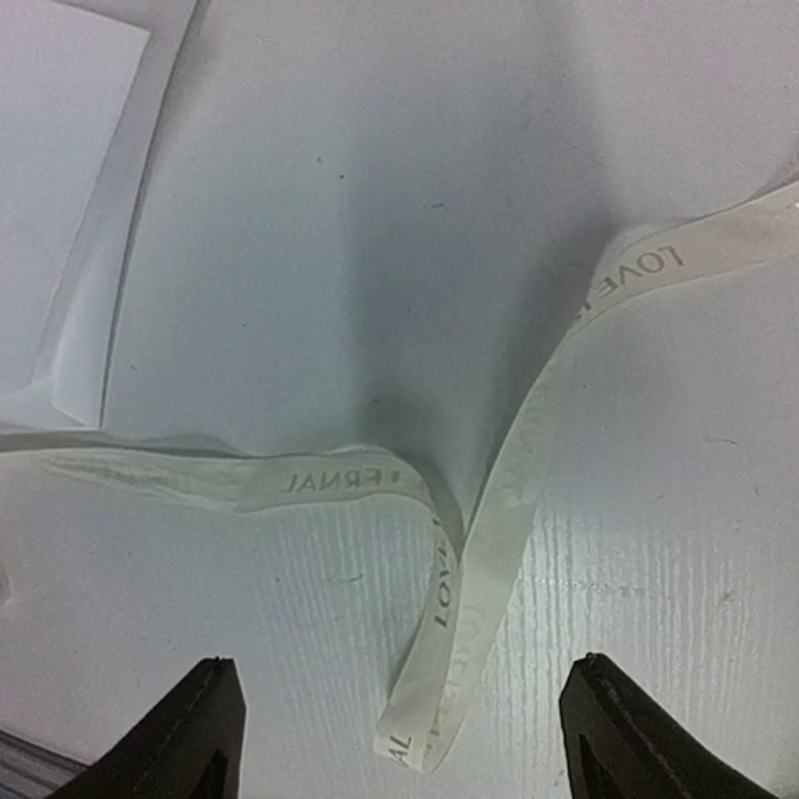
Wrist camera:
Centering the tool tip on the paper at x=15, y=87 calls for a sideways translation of 17.0 cm to the left.
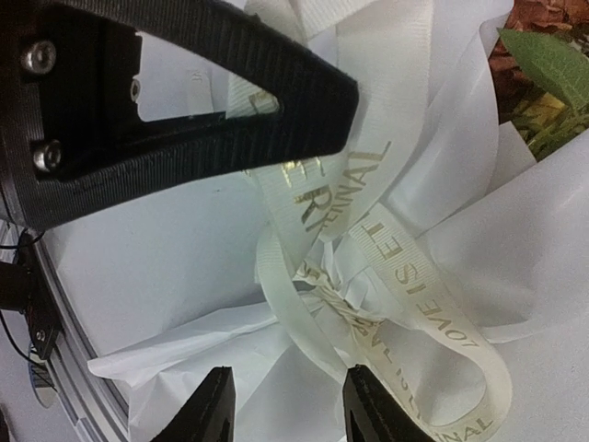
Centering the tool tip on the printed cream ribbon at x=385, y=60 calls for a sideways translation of 1.9 cm to the right.
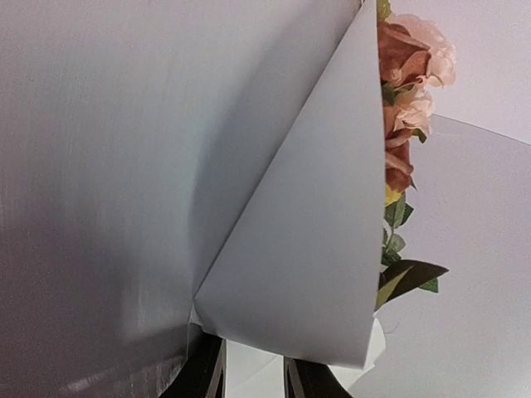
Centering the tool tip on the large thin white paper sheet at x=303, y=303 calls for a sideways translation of 1.2 cm to the right.
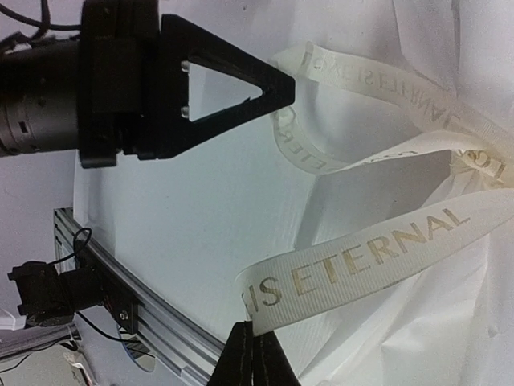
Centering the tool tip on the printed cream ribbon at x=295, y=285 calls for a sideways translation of 1.3 cm to the right.
